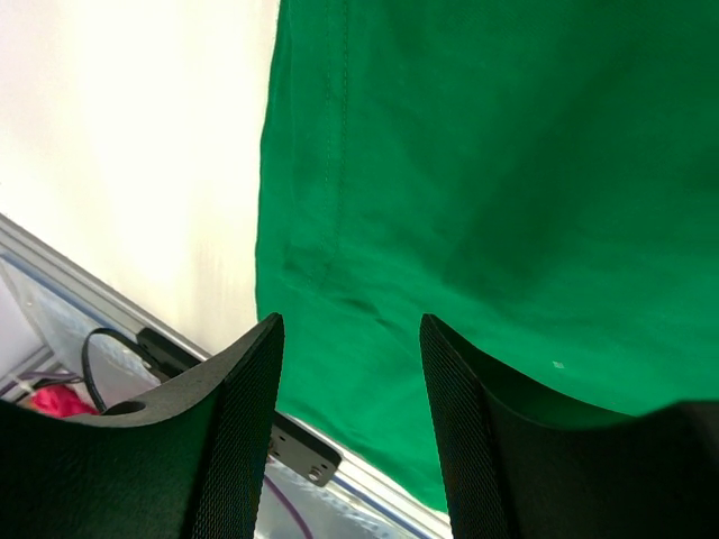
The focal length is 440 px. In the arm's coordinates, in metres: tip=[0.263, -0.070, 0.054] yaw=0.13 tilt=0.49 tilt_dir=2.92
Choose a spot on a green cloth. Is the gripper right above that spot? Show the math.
Green cloth: pixel (492, 165)
Where the gripper would land: (394, 261)
Offset right in the image ≈ 0.030 m
Offset up in the image ≈ 0.050 m
Image right, in the arm's axes = (cos(yaw), sin(yaw)) = (cos(0.13), sin(0.13)) = (0.992, 0.130)
Image up, in the arm's axes = (-sin(yaw), cos(yaw)) = (-0.130, 0.992)
Move = offset right × image right + offset up × image up = 0.030 × (0.992, 0.130) + 0.050 × (-0.130, 0.992) = (0.023, 0.054) m
Target = tip + move = (0.263, -0.070) + (0.023, 0.054) = (0.286, -0.016) m
Distance to move = √(0.023² + 0.054²) = 0.059 m
Lined up (within 0.02 m)? 0.059 ≥ 0.02, so no
